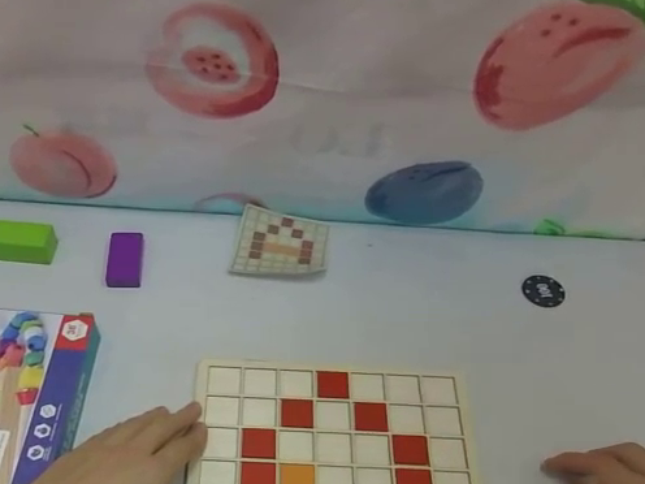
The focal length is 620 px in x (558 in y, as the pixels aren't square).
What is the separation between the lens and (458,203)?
617 mm

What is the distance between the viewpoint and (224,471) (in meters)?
0.441

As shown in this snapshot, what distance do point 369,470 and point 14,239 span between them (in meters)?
0.376

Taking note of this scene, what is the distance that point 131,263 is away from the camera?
562 millimetres

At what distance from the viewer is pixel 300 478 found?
44.8 centimetres

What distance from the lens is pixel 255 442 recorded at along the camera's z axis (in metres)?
0.462

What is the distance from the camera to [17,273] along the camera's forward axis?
54.0 cm

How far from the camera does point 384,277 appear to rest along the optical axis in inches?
23.40

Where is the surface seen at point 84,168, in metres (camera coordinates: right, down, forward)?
(-0.215, -0.074, 0.561)

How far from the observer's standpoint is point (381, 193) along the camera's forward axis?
0.599m

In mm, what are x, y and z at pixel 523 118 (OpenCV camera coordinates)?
(149, -100, 521)

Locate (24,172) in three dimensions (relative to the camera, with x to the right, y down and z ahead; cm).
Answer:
(-27.4, -7.2, 56.2)

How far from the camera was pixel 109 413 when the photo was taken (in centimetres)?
46.1

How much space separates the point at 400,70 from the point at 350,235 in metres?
0.195
